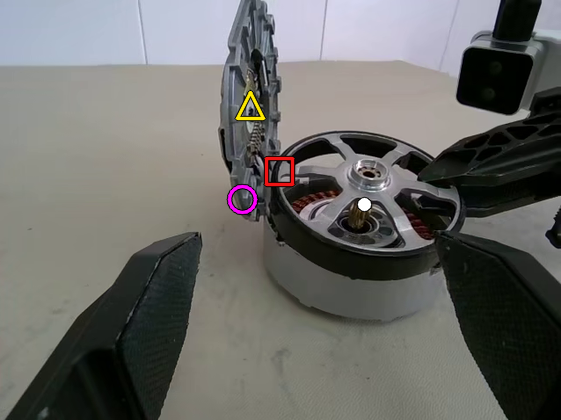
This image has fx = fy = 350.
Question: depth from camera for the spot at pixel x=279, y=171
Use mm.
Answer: Roughly 162 mm.

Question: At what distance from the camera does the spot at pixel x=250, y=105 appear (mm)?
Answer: Roughly 138 mm.

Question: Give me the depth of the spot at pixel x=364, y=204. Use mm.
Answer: Roughly 147 mm.

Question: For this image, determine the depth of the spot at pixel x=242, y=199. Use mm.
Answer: Roughly 131 mm.

